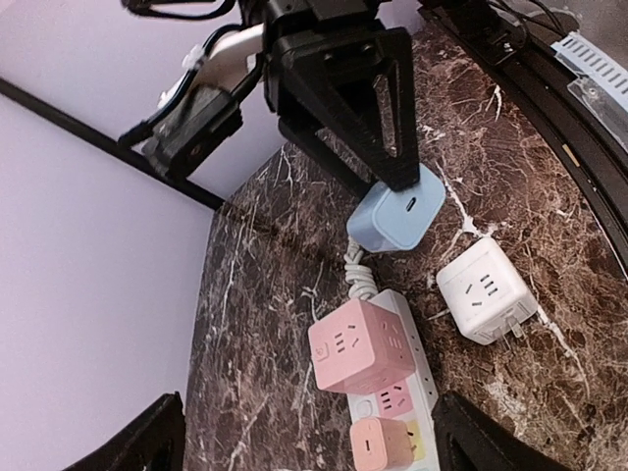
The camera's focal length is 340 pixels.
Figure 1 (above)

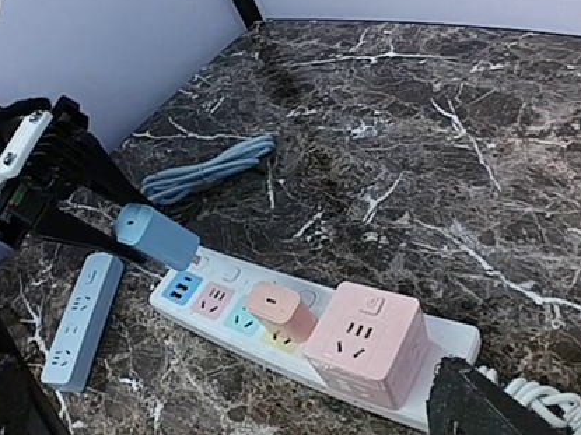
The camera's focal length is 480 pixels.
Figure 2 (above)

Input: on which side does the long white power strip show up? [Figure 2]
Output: left
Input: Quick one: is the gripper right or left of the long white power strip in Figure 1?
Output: left
